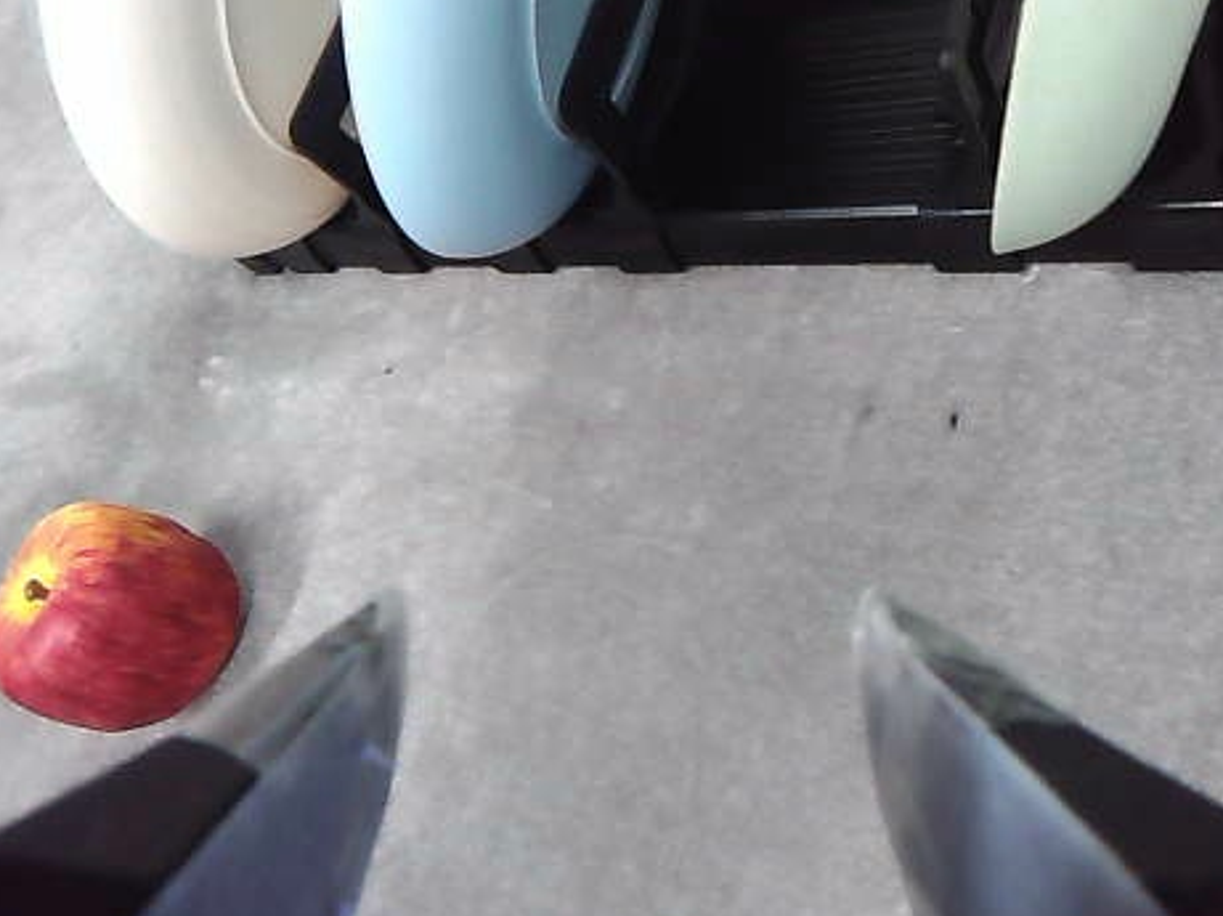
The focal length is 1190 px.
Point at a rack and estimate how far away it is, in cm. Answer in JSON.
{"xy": [829, 110], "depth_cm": 37.0}
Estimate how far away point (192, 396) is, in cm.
49.7
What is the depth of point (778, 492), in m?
0.325
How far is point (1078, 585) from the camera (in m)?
0.272
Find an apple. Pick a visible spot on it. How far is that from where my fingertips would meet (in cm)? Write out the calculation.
Where the fingertips would meet: pixel (635, 626), depth: about 13.4 cm
Apple: pixel (107, 611), depth: about 36.9 cm
Ahead = object depth - fingertip depth = 36.9 - 13.4 = 23.5 cm
Right of the fingertips: about -16.2 cm
Down from the fingertips: about 4.1 cm
Total distance = sqrt(ahead^2 + right^2 + down^2) = sqrt(23.5^2 + (-16.2)^2 + 4.1^2) = 28.8 cm
